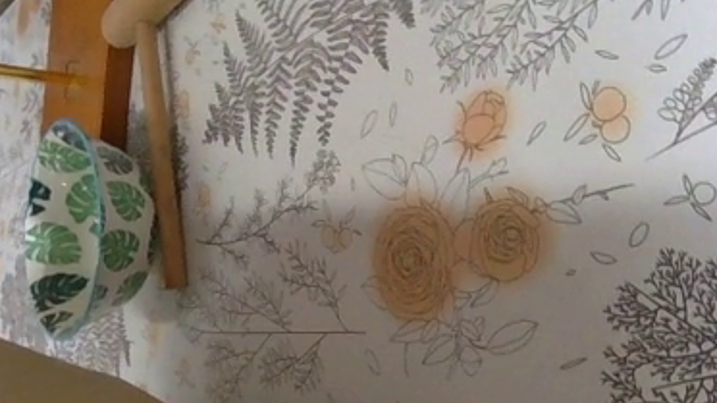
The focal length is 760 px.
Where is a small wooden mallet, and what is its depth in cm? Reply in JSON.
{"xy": [133, 16], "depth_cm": 42.9}
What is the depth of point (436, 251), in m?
0.263
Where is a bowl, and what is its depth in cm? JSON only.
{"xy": [66, 263], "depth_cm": 46.5}
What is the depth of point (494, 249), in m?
0.243
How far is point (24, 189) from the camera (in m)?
0.660
